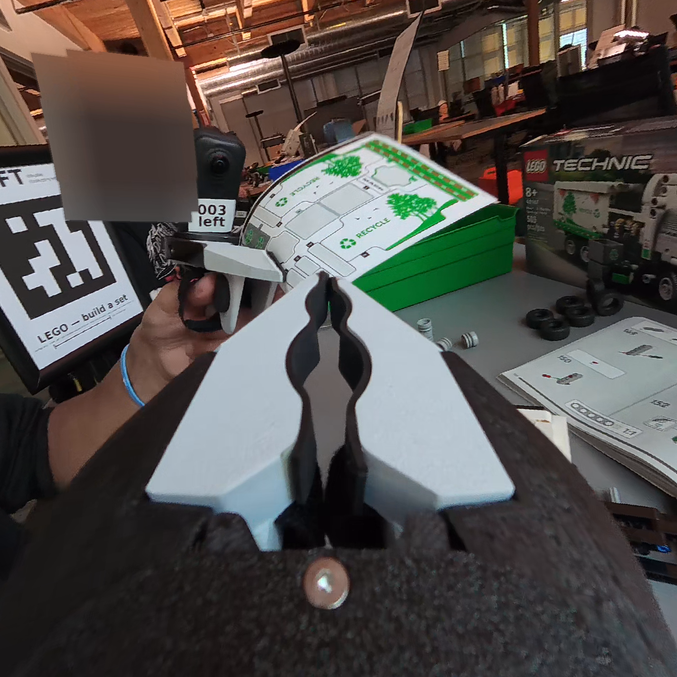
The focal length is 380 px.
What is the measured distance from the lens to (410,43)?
3.468 ft

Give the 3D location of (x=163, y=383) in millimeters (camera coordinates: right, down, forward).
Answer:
(-159, 39, 347)

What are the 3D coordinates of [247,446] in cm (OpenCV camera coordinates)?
(-1.7, 2.0, 7.3)

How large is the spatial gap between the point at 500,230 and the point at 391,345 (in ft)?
1.837

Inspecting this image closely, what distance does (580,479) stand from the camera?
6.8 centimetres

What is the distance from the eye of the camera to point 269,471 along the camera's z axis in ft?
0.226

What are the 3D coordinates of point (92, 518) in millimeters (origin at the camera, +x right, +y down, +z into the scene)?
(-39, 28, 62)

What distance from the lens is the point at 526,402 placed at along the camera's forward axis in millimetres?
373

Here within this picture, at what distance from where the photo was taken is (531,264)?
0.589 metres

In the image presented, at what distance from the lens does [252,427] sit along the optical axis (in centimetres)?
7.6

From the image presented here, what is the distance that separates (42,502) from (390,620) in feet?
1.836

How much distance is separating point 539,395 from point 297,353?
33.9 cm

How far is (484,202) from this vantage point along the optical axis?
205 millimetres

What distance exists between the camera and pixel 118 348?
25.99 inches

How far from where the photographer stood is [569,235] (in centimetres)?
50.5
